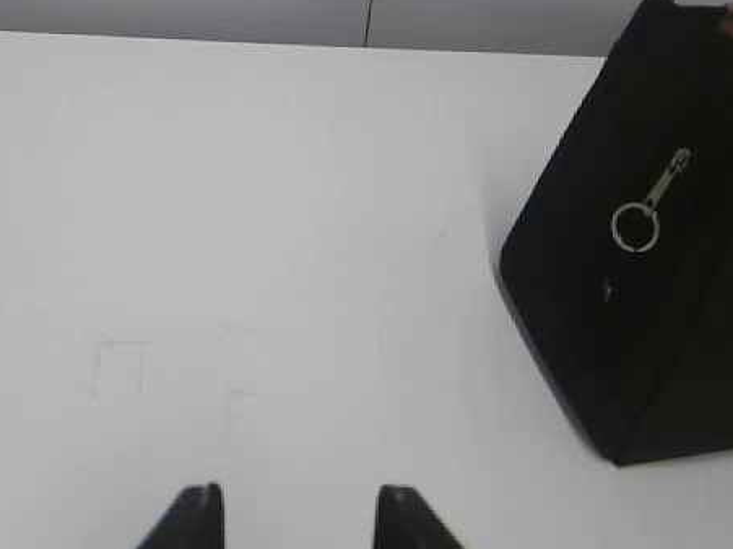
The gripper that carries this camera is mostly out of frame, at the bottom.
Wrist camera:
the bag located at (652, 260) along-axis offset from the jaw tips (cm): 25
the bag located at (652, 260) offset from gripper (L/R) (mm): right: 160
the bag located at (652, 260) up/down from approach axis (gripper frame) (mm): down: 24
